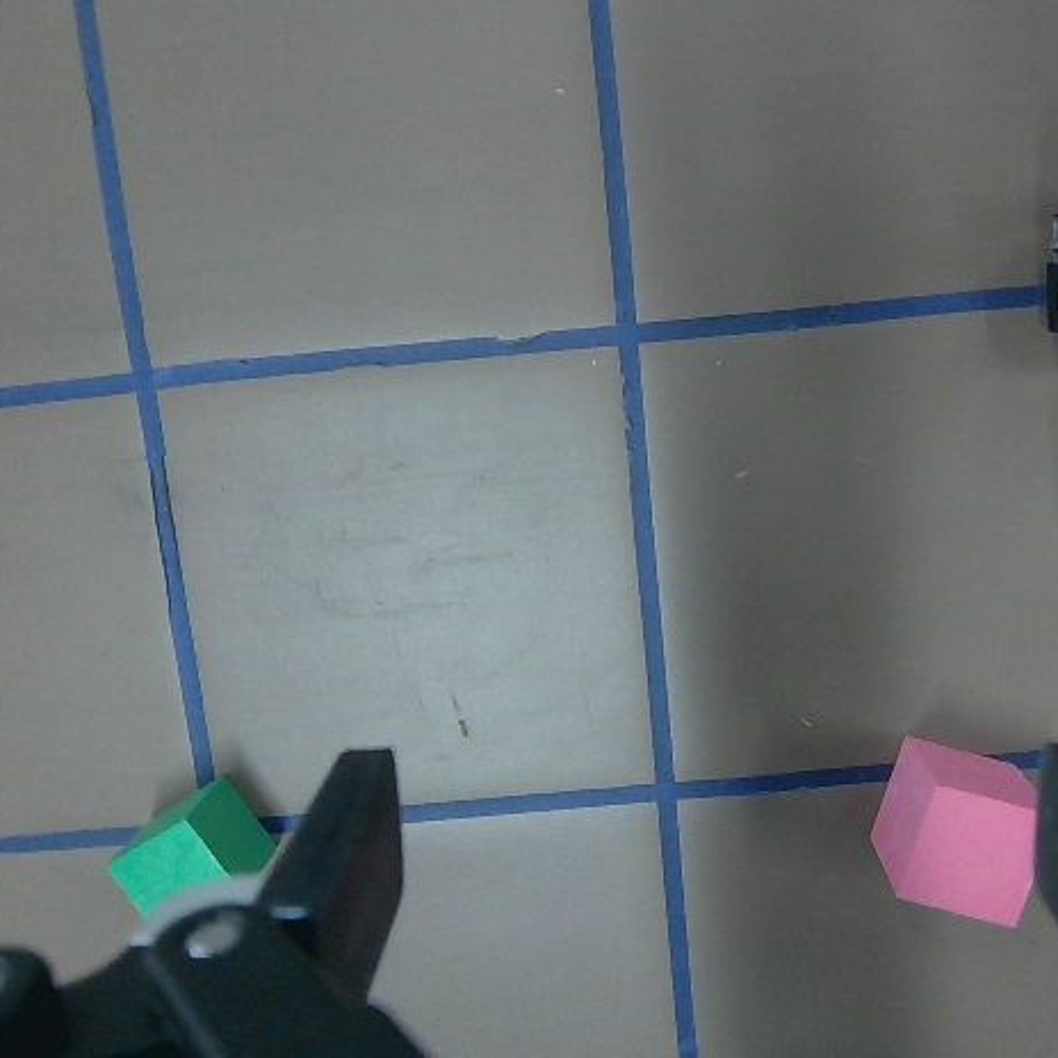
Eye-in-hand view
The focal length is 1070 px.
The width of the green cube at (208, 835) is 0.04 m.
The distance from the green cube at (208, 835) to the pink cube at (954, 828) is 0.36 m.
